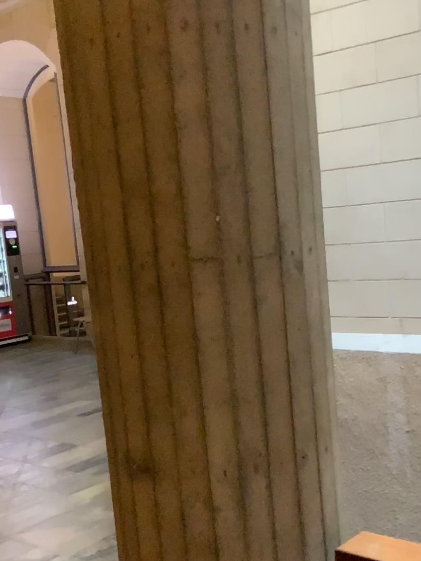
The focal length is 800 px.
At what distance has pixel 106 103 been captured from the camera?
1579mm

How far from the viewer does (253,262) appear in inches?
61.8

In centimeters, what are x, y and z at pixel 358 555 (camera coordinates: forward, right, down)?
(159, 30, 56)

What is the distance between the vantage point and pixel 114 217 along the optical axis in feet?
5.26

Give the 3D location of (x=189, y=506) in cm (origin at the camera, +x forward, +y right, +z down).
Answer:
(160, -4, 46)

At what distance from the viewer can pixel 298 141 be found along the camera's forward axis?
160 centimetres

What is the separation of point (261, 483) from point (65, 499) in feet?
11.1

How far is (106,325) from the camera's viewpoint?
5.50ft

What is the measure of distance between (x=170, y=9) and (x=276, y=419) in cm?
82

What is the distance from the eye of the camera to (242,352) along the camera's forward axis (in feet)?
5.16

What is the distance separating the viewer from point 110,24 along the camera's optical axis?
155cm

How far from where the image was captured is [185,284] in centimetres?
156

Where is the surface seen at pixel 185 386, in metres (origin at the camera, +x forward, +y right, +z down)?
(1.58, -0.05, 0.21)

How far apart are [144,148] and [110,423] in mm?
601

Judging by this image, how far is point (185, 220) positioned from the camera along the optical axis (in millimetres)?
1543
